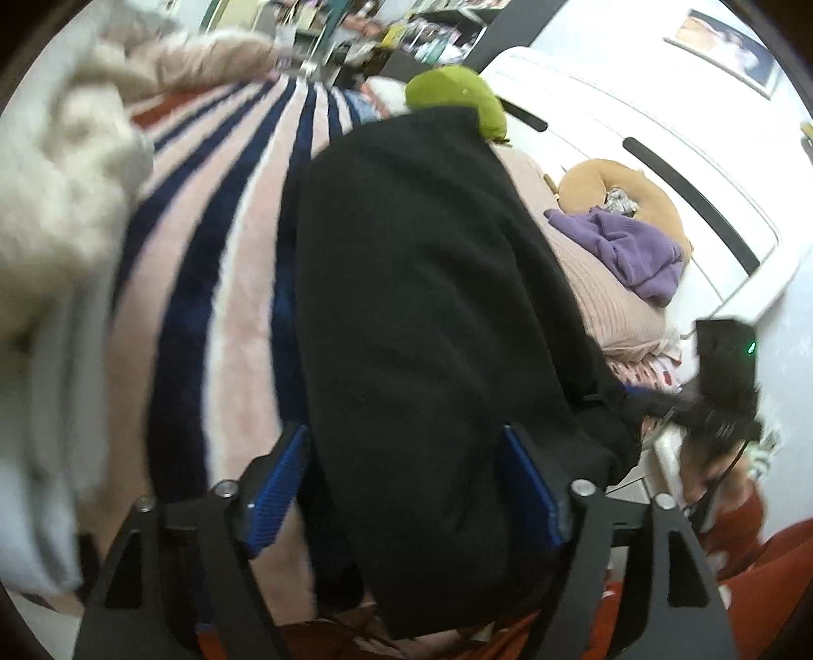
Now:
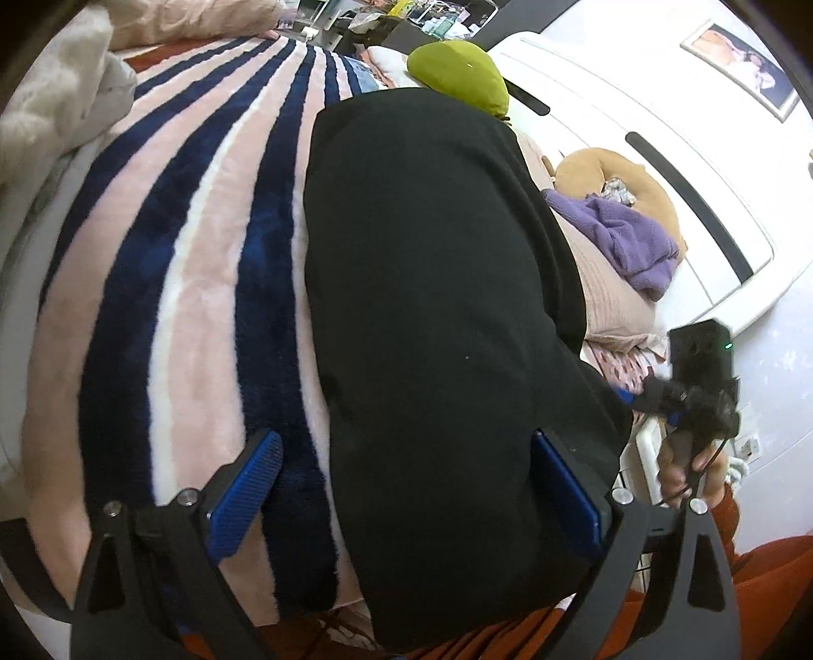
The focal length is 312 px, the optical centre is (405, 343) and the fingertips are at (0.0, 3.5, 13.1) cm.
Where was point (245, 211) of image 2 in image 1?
[269, 269]
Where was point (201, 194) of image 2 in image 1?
[228, 255]
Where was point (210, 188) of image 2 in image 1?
[235, 248]
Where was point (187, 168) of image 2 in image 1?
[212, 229]
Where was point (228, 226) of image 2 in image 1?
[256, 285]
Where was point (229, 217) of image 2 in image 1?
[256, 275]
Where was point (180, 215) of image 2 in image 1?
[212, 275]
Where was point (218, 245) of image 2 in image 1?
[250, 303]
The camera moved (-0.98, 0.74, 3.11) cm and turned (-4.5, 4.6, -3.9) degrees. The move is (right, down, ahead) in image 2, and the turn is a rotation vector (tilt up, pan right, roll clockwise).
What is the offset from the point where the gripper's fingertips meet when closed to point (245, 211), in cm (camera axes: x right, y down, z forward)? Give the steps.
Same point in image 1: (269, 269)
Lens distortion: too large to triangulate
Estimated depth ≈ 18.3 cm
Right of the camera ≈ -11.1 cm
Down from the camera ≈ -9.2 cm
Offset = (right, down, depth) - fingertips = (-11.1, -9.2, 18.3) - (0.0, 3.5, 13.1) = (-11.1, -12.7, 5.2) cm
If I closed now, would that point be between the fingertips? no
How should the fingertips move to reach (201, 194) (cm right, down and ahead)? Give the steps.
Same point in image 1: (228, 255)
Lens distortion: too large to triangulate
Estimated depth ≈ 16.7 cm
Right of the camera ≈ -14.4 cm
Down from the camera ≈ -10.5 cm
Offset = (right, down, depth) - fingertips = (-14.4, -10.5, 16.7) - (0.0, 3.5, 13.1) = (-14.4, -14.0, 3.6) cm
If I closed now, would that point be between the fingertips? no
